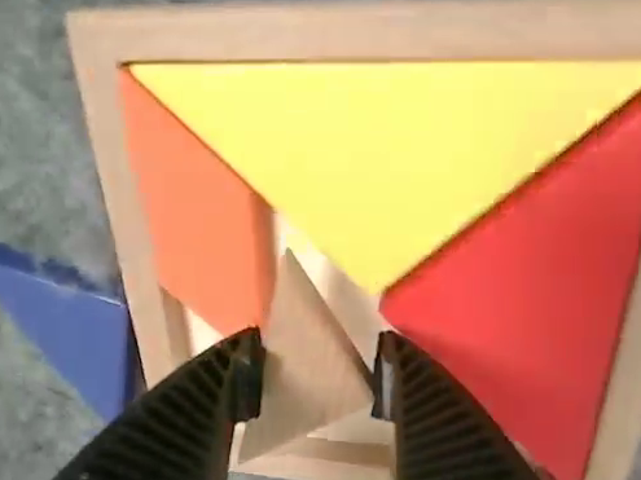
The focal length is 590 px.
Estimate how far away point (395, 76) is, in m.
0.111
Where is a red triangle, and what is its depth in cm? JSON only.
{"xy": [541, 307], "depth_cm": 12.9}
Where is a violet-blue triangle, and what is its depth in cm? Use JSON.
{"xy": [49, 315], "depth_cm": 16.2}
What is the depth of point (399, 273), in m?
0.133
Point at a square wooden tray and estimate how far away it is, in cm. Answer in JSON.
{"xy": [345, 29], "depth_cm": 11.0}
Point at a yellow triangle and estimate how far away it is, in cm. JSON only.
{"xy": [398, 152], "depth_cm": 11.8}
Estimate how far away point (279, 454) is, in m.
0.169
